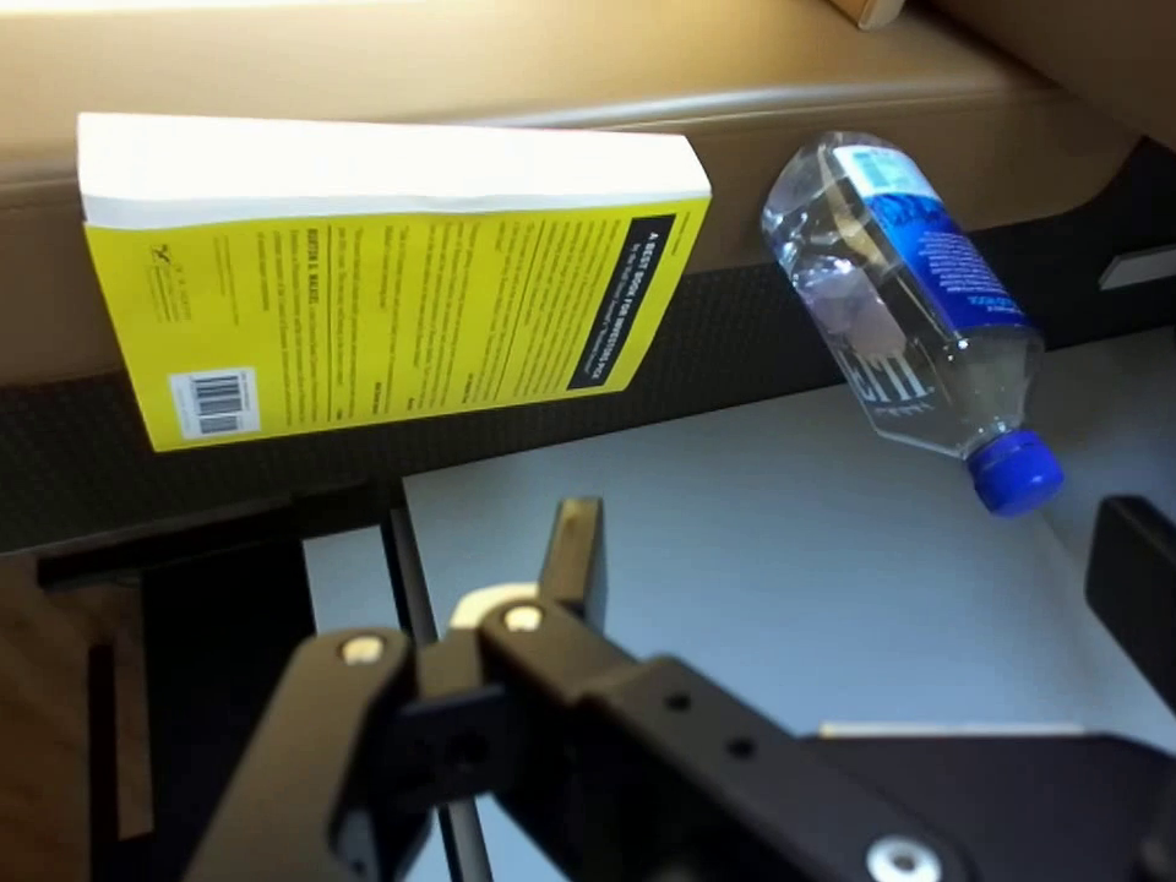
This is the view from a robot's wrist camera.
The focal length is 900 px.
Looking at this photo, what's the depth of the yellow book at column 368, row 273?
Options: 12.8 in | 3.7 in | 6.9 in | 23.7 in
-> 12.8 in
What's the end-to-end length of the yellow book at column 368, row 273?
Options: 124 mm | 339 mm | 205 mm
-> 205 mm
